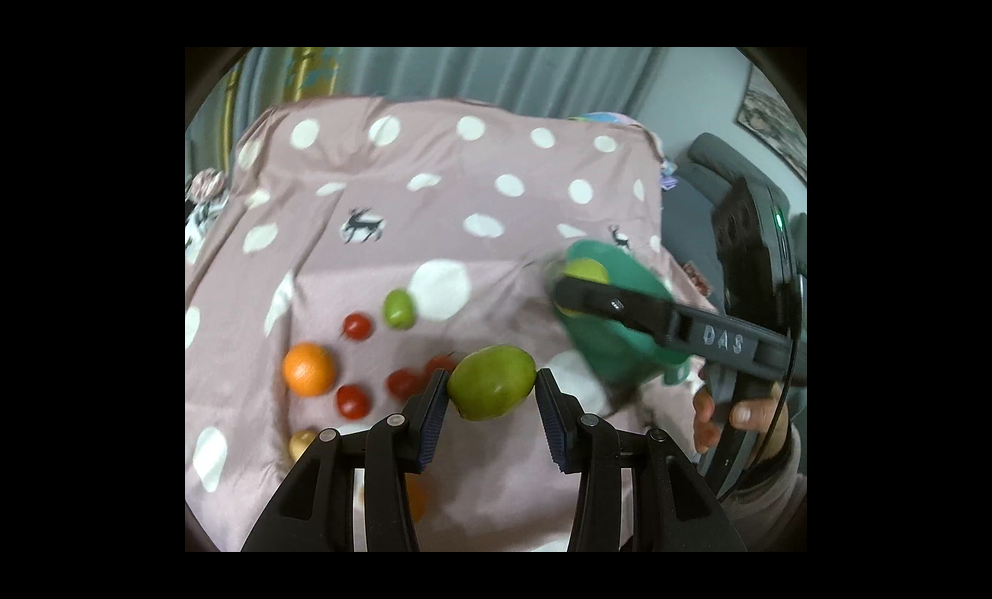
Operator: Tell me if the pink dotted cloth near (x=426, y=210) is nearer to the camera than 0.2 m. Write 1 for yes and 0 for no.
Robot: 0
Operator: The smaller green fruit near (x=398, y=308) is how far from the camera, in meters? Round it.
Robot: around 0.21 m
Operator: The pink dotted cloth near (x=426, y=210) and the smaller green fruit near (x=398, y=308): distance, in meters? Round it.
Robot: around 0.24 m
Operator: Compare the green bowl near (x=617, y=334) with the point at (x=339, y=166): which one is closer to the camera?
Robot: the green bowl near (x=617, y=334)
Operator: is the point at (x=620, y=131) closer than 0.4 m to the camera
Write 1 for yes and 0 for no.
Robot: 0
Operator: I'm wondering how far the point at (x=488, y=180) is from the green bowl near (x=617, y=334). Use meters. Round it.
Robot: around 0.45 m
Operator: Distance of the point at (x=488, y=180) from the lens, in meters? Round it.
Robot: around 0.49 m
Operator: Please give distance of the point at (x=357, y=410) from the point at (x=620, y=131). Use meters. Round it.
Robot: around 0.86 m
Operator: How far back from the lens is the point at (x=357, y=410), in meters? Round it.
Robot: around 0.15 m
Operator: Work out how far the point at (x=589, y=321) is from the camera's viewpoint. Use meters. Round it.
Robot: around 0.21 m
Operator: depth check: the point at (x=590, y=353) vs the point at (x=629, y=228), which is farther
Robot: the point at (x=629, y=228)
